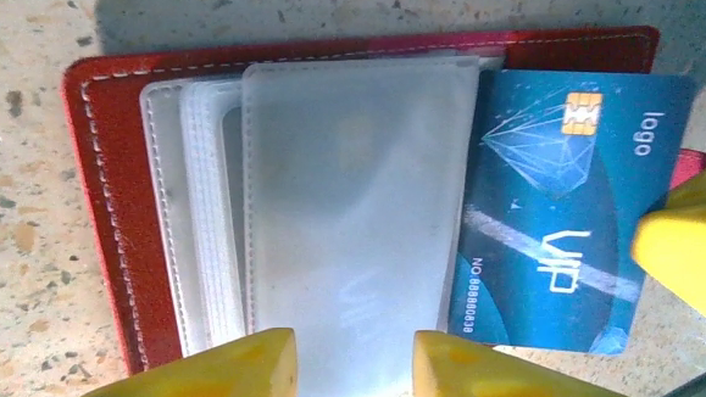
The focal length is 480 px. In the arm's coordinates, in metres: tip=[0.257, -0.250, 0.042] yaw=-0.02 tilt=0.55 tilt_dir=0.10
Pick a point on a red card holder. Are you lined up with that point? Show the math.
Red card holder: pixel (104, 194)
Where the gripper would land: (305, 296)
Offset right in the image ≈ -0.037 m
Offset up in the image ≈ 0.031 m
Image right, in the arm's axes = (cos(yaw), sin(yaw)) = (cos(-0.02), sin(-0.02)) = (1.000, -0.020)
Image up, in the arm's axes = (-sin(yaw), cos(yaw)) = (0.020, 1.000)
Move = offset right * image right + offset up * image up = -0.037 * (1.000, -0.020) + 0.031 * (0.020, 1.000) = (-0.036, 0.032) m
Target = tip + move = (0.257, -0.250) + (-0.036, 0.032) = (0.221, -0.218) m
Length of the move = sqrt((-0.036)^2 + 0.032^2) = 0.048 m
Lined up (within 0.02 m)? 0.048 >= 0.02, so no
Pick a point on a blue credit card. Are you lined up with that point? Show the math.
Blue credit card: pixel (561, 218)
Where the gripper would land: (305, 296)
Offset right in the image ≈ 0.069 m
Offset up in the image ≈ 0.008 m
Image right, in the arm's axes = (cos(yaw), sin(yaw)) = (cos(-0.02), sin(-0.02)) = (1.000, -0.020)
Image up, in the arm's axes = (-sin(yaw), cos(yaw)) = (0.020, 1.000)
Move = offset right * image right + offset up * image up = 0.069 * (1.000, -0.020) + 0.008 * (0.020, 1.000) = (0.069, 0.007) m
Target = tip + move = (0.257, -0.250) + (0.069, 0.007) = (0.326, -0.243) m
Length of the move = sqrt(0.069^2 + 0.007^2) = 0.069 m
Lined up (within 0.02 m)? 0.069 >= 0.02, so no
